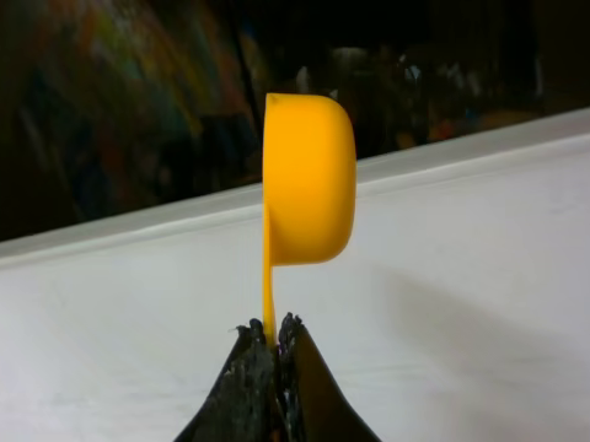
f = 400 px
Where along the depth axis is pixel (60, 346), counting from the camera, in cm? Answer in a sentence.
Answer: The estimated depth of pixel (60, 346) from the camera is 50.7 centimetres.
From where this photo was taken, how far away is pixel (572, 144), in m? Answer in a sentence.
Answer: From where the picture was taken, pixel (572, 144) is about 0.375 metres away.
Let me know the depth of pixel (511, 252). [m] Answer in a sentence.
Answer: The z-distance from the camera to pixel (511, 252) is 0.392 metres.
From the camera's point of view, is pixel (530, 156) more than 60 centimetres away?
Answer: nope
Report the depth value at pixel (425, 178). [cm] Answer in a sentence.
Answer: From where the picture was taken, pixel (425, 178) is about 40.3 centimetres away.
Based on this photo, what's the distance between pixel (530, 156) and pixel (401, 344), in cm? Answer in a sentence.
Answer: The estimated distance from pixel (401, 344) to pixel (530, 156) is 22.4 centimetres.
